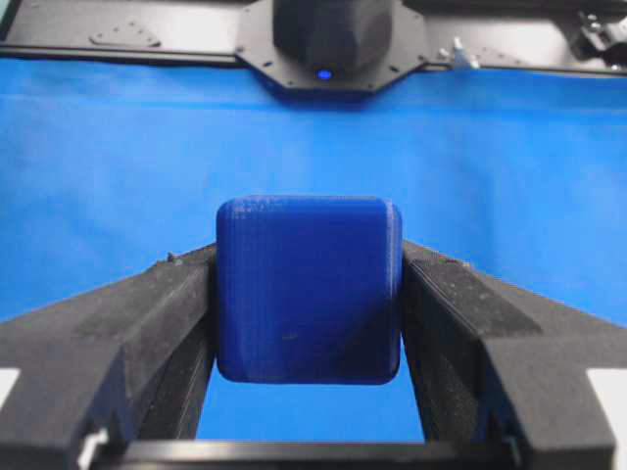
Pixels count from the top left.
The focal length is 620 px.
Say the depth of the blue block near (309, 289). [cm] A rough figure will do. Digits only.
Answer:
14
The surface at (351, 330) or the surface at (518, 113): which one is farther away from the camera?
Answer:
surface at (518, 113)
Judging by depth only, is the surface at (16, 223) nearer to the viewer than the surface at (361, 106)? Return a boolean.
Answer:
True
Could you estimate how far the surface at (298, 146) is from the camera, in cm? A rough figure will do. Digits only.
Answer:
58
